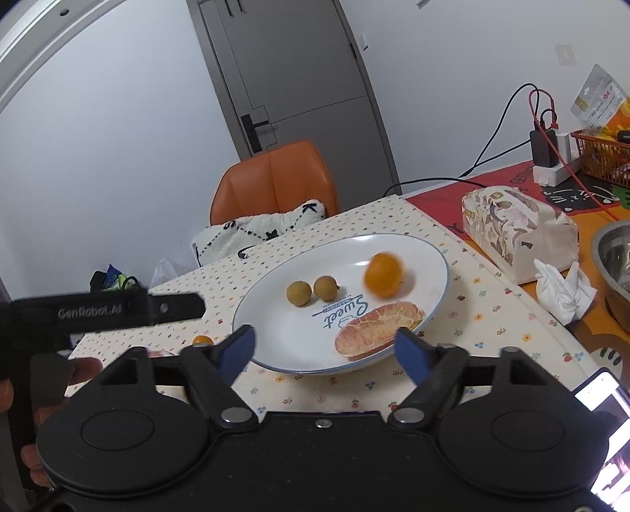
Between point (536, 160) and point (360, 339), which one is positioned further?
point (536, 160)

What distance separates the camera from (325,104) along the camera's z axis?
1.589 metres

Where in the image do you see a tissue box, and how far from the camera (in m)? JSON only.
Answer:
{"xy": [516, 232], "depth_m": 0.219}

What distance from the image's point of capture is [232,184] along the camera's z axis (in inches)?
40.01

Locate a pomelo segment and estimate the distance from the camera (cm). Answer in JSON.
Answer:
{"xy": [378, 329], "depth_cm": 21.7}

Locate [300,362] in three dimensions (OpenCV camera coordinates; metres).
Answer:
(-0.020, 0.089, 0.245)

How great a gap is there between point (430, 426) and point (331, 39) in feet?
6.402

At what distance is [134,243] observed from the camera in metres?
1.698

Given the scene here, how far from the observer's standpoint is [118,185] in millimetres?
1539

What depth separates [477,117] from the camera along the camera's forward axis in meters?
0.837

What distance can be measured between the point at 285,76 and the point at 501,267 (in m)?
1.690

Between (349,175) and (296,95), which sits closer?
(296,95)

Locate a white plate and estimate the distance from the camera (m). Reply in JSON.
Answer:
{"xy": [276, 355], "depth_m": 0.254}

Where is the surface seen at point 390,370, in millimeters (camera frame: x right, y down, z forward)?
(52, 85, 213)

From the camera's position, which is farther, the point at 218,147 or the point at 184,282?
the point at 218,147

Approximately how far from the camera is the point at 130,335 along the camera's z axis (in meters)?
0.407

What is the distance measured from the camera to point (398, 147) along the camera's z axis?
1.618 metres

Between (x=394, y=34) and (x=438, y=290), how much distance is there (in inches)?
53.43

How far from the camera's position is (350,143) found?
5.603ft

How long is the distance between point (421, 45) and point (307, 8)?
3.087ft

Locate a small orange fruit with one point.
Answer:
[203,340]
